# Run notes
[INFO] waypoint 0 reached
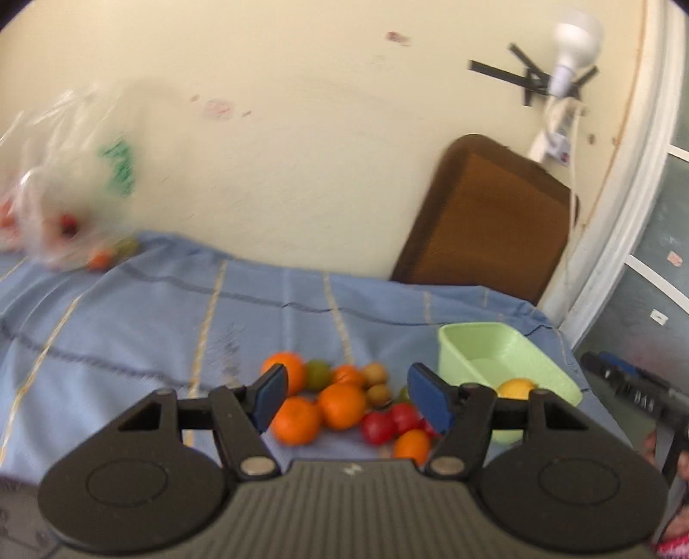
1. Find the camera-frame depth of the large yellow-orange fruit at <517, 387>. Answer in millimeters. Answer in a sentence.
The depth of the large yellow-orange fruit at <517, 387> is 293 millimetres.
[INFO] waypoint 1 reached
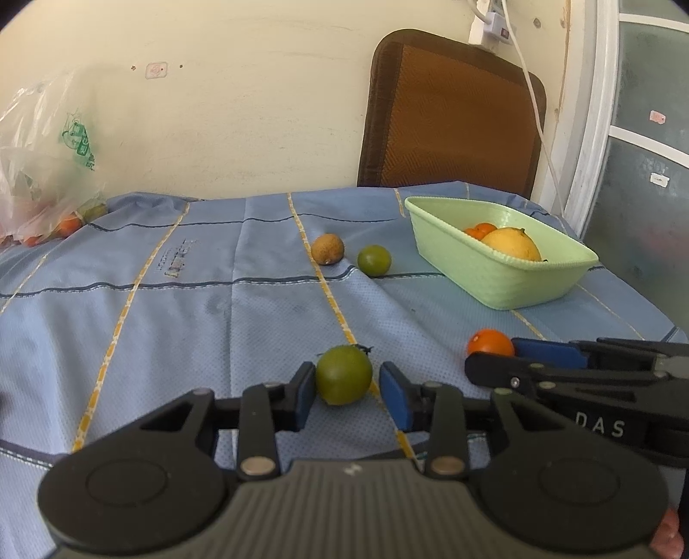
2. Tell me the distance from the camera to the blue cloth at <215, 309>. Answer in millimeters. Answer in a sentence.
The camera is separated from the blue cloth at <215, 309> by 208 millimetres.
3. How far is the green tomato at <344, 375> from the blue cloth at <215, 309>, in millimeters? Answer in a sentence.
Between the green tomato at <344, 375> and the blue cloth at <215, 309>, the distance is 118 millimetres.
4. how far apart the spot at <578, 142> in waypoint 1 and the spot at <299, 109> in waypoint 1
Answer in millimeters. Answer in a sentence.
The spot at <578, 142> in waypoint 1 and the spot at <299, 109> in waypoint 1 sit about 572 millimetres from each other.
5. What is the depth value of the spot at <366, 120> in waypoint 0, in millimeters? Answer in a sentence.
The z-distance from the camera to the spot at <366, 120> in waypoint 0 is 397 millimetres.
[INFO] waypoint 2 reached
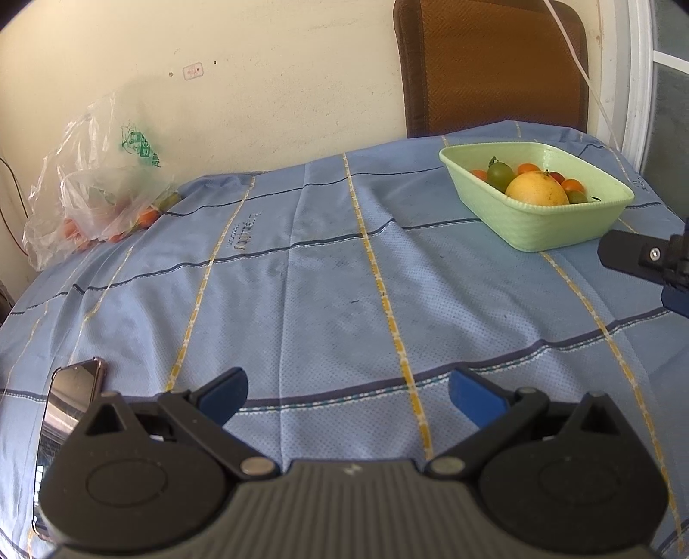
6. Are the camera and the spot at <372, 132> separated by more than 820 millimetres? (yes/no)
No.
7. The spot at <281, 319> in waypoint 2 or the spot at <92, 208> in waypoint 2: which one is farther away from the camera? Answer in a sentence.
From the camera's viewpoint, the farther of the spot at <281, 319> in waypoint 2 and the spot at <92, 208> in waypoint 2 is the spot at <92, 208> in waypoint 2.
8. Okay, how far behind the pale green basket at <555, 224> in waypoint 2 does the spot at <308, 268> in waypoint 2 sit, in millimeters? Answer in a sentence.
Along the depth axis, the spot at <308, 268> in waypoint 2 lies beyond the pale green basket at <555, 224> in waypoint 2 by 57 millimetres.
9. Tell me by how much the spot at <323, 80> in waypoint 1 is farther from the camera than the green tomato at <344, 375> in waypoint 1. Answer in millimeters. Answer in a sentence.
Measured from the camera, the spot at <323, 80> in waypoint 1 sits behind the green tomato at <344, 375> in waypoint 1 by 254 millimetres.
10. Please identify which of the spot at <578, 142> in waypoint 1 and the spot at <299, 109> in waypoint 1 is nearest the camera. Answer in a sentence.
Out of the spot at <578, 142> in waypoint 1 and the spot at <299, 109> in waypoint 1, closest to the camera is the spot at <299, 109> in waypoint 1.
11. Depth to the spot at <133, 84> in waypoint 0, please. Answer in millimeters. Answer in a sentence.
The camera depth at the spot at <133, 84> in waypoint 0 is 283 millimetres.
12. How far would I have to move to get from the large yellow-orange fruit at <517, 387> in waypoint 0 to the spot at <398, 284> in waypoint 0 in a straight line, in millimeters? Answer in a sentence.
The spot at <398, 284> in waypoint 0 lies at a distance from the large yellow-orange fruit at <517, 387> in waypoint 0 of about 264 millimetres.
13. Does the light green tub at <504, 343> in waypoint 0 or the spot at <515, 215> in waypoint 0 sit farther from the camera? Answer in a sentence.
Of the light green tub at <504, 343> in waypoint 0 and the spot at <515, 215> in waypoint 0, the more distant from the viewpoint is the spot at <515, 215> in waypoint 0.
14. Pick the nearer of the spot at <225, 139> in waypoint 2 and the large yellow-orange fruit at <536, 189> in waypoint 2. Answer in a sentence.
The nearer to the camera, of the spot at <225, 139> in waypoint 2 and the large yellow-orange fruit at <536, 189> in waypoint 2, is the large yellow-orange fruit at <536, 189> in waypoint 2.
